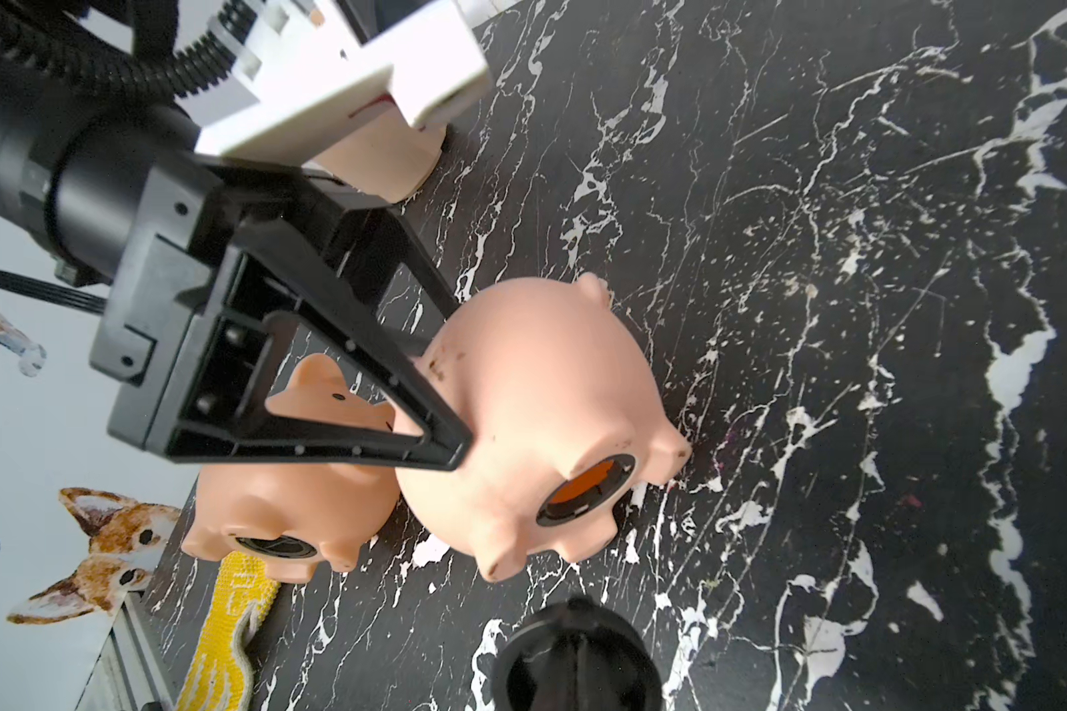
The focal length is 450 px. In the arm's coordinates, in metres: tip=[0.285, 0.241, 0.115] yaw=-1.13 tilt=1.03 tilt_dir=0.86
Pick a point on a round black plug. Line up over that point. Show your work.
Round black plug: at (645, 673)
Where the gripper would land: (583, 661)
Offset right in the picture ≈ 0.017 m
Offset up in the picture ≈ 0.000 m
Picture right, in the arm's axes = (cos(yaw), sin(yaw)) = (cos(-1.13), sin(-1.13)) = (0.427, -0.904)
Picture up, in the arm's axes = (-sin(yaw), cos(yaw)) = (0.904, 0.427)
Move = offset right × picture right + offset up × picture up = 0.017 × (0.427, -0.904) + 0.000 × (0.904, 0.427) = (0.007, -0.015) m
New position = tip + move = (0.285, 0.241) + (0.007, -0.015) = (0.292, 0.226) m
Distance to move = √(0.007² + (-0.015)²) = 0.017 m
Lined up before moving (within 0.02 m)? 0.017 < 0.02, so yes
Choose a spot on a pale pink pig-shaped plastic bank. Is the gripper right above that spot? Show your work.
Pale pink pig-shaped plastic bank: at (534, 415)
Where the gripper would land: (583, 661)
Offset right in the picture ≈ -0.026 m
Offset up in the picture ≈ 0.063 m
Picture right, in the arm's axes = (cos(yaw), sin(yaw)) = (cos(-1.13), sin(-1.13)) = (0.427, -0.904)
Picture up, in the arm's axes = (-sin(yaw), cos(yaw)) = (0.904, 0.427)
Move = offset right × picture right + offset up × picture up = -0.026 × (0.427, -0.904) + 0.063 × (0.904, 0.427) = (0.046, 0.050) m
New position = tip + move = (0.285, 0.241) + (0.046, 0.050) = (0.331, 0.291) m
Distance to move = √(0.046² + 0.050²) = 0.068 m
Lined up (within 0.02 m)? 0.068 ≥ 0.02, so no
